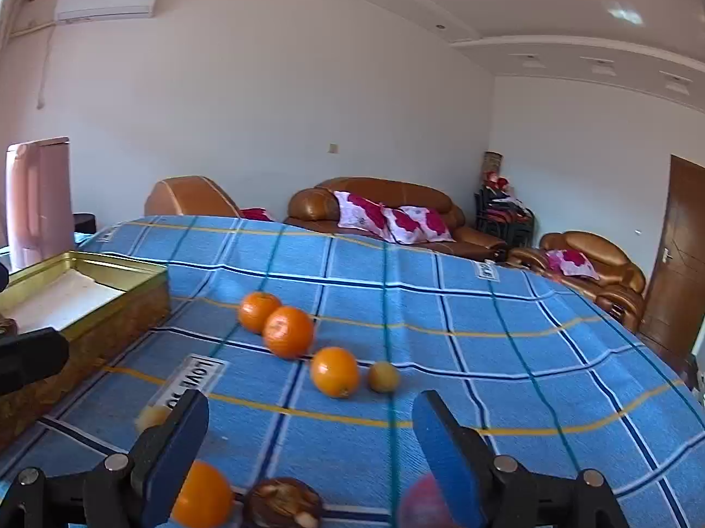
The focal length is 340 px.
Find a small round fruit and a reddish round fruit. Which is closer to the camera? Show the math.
Small round fruit: pixel (333, 367), depth: about 24.6 cm
Reddish round fruit: pixel (288, 335), depth: about 28.1 cm
Comparison: 24.6 < 28.1
Answer: small round fruit
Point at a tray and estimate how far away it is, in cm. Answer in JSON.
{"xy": [109, 327], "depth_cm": 25.4}
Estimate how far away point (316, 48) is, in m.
2.32
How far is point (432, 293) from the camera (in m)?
0.41
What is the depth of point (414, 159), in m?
3.27
